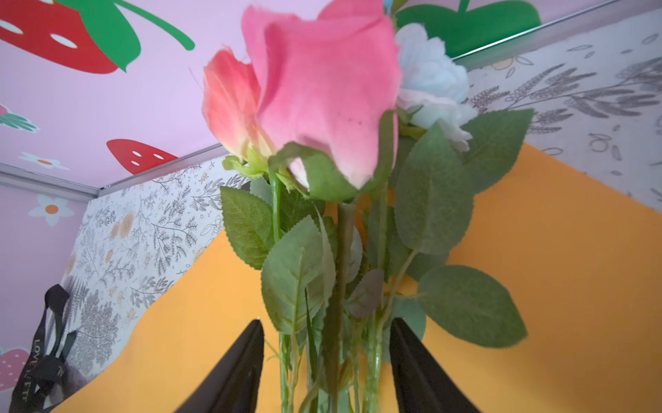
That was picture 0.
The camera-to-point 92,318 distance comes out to 34 centimetres.
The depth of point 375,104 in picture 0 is 7 centimetres.
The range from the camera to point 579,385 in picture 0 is 9 centimetres.
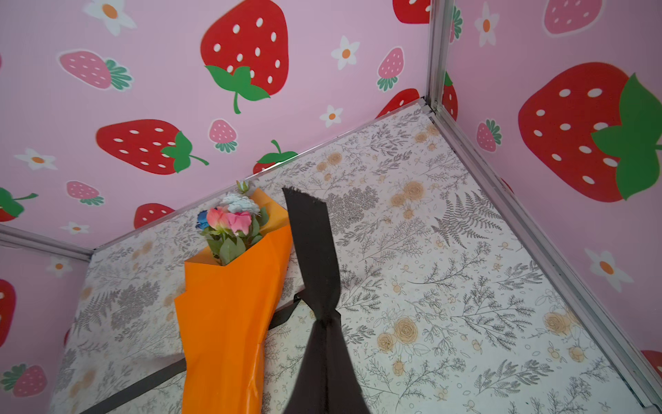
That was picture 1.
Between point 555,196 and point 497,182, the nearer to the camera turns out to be point 555,196.
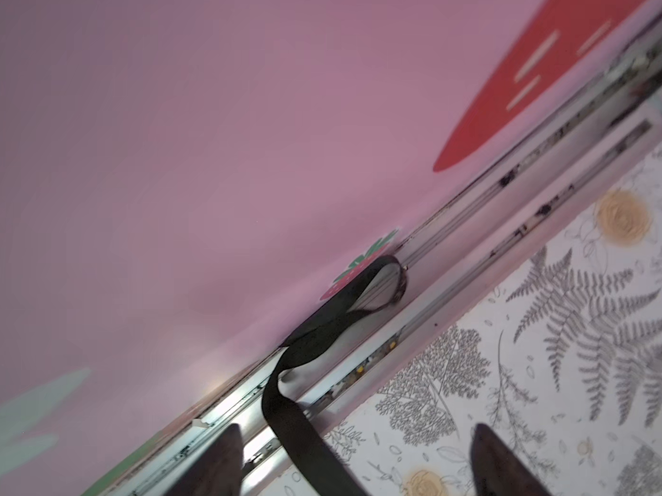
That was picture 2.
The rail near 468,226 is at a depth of 27 centimetres.
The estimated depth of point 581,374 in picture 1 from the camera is 32 centimetres.
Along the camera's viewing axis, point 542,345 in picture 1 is 35 centimetres out.
